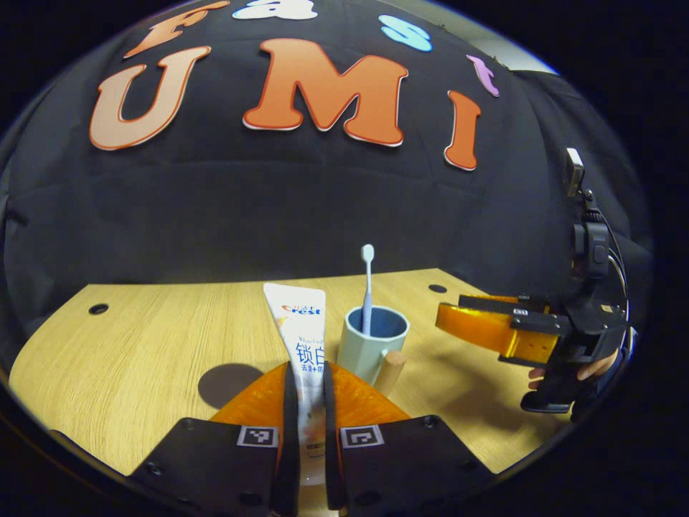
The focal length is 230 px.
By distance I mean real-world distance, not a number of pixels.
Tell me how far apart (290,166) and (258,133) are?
11.2 cm

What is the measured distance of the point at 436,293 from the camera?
0.606 m

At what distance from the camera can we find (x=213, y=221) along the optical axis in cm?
44.3

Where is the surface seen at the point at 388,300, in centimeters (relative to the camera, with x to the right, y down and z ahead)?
(10.9, 11.4, 54.0)

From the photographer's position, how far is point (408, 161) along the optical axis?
0.550 metres

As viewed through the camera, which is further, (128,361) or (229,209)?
(229,209)

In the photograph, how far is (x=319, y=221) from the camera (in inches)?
21.45

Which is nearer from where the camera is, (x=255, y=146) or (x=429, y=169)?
(x=255, y=146)

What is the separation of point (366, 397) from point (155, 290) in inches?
22.87

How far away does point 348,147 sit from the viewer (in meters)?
0.473

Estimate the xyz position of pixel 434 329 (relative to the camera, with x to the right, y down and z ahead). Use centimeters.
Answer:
(19.2, 16.2, 43.1)

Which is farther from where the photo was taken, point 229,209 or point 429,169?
point 429,169

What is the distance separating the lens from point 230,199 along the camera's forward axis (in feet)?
1.434

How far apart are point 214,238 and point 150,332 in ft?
0.920

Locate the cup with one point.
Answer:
(368, 348)

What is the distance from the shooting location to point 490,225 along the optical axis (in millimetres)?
823

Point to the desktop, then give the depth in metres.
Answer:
[136, 344], 0.237 metres

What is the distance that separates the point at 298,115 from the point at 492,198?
787 millimetres

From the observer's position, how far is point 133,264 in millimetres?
395

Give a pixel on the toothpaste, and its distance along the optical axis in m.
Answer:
(303,337), 0.136 m
